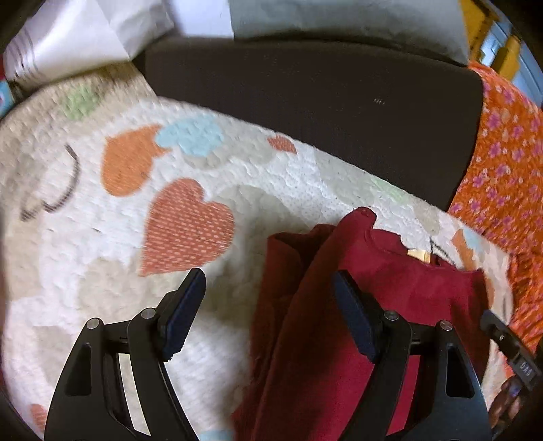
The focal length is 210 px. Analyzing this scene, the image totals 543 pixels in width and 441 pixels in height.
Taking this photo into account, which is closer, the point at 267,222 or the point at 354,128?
the point at 267,222

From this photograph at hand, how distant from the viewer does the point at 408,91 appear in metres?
0.195

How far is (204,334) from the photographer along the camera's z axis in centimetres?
14.5

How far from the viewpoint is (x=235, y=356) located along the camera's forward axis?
0.142 m

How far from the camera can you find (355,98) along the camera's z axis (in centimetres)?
23.2

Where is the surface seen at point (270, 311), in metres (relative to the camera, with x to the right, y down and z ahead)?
(0.001, 0.063, 0.139)

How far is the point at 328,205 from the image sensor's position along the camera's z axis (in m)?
0.229

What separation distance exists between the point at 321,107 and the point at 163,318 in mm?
296

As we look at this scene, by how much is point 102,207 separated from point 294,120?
10.61 inches

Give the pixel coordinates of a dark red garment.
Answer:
[339, 326]

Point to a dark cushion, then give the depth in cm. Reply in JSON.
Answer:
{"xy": [305, 102], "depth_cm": 25.6}

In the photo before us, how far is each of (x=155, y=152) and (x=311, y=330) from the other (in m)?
0.233

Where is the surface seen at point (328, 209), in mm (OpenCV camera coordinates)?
(66, -15, 226)

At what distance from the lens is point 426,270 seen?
184 mm

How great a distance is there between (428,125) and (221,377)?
391 mm

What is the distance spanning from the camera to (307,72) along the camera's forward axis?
0.226 metres

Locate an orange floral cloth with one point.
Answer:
(502, 170)

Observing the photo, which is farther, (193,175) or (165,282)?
(193,175)

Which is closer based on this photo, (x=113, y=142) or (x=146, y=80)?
(x=113, y=142)

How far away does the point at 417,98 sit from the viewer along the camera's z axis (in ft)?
0.645
